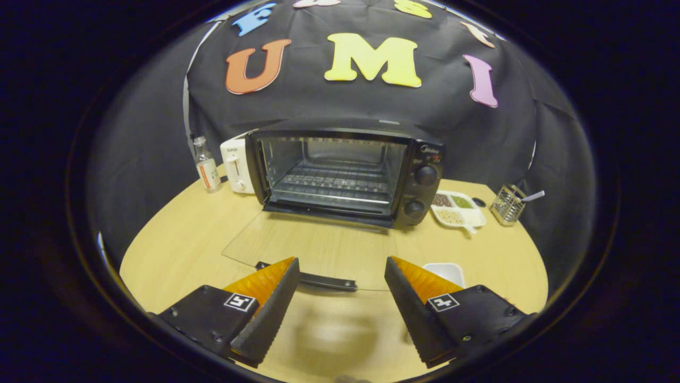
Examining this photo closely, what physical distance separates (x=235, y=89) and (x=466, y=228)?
0.973m

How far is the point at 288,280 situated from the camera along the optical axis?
10.7 centimetres

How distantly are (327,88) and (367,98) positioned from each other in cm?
15.0

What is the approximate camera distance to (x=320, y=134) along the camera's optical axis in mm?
248

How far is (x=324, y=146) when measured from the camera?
48.3cm

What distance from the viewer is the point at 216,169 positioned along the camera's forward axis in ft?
1.358

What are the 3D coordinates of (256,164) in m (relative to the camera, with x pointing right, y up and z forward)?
(-0.168, 0.064, 0.290)

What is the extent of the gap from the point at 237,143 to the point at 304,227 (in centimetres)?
28.2

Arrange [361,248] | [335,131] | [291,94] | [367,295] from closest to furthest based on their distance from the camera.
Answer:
[367,295] → [335,131] → [361,248] → [291,94]

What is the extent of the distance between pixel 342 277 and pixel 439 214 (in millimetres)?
267

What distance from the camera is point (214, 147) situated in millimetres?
594

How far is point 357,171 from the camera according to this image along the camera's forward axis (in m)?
0.448

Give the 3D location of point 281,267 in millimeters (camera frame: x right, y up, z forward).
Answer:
(-52, -69, 120)

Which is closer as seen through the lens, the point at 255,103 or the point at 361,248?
the point at 361,248

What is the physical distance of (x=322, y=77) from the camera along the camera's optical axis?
1.562ft

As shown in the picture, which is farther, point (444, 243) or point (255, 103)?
point (255, 103)

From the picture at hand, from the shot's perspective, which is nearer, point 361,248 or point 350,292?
point 350,292

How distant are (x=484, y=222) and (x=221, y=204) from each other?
2.272 ft

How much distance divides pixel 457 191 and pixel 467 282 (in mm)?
357

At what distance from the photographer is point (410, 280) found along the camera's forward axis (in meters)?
0.099

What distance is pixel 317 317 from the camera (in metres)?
0.163

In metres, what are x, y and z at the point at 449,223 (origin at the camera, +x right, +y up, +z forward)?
(0.233, -0.075, 0.323)

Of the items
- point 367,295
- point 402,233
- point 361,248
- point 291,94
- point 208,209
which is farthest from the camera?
point 291,94
